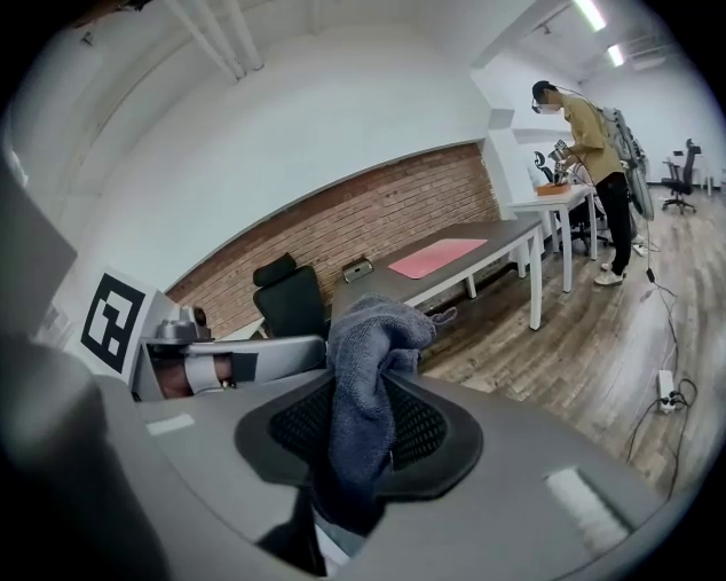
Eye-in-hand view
**Is the cloth seen at (373, 343) further back in the scene than the point at (206, 244)? Answer yes or no.**
No.

**What distance separates the point at (349, 126) from the camera? Measure in mm.**
958

**Let me know the depth of the point at (472, 309). Measure in mm.**
1438

**So how far away from us is the point at (363, 440) in this picture? Measure in mm.**
90

**Estimate how far from the lens the point at (302, 243) is. Measure in mm.**
1283

**In the actual world, the cloth seen at (373, 343) is how far from the point at (349, 126)? Measure in mm.**
1493

**Estimate the camera's range to the point at (325, 249). Measure in mm.**
1319

**What's the depth of the point at (517, 288) in this frame? Measure in mm.**
1340

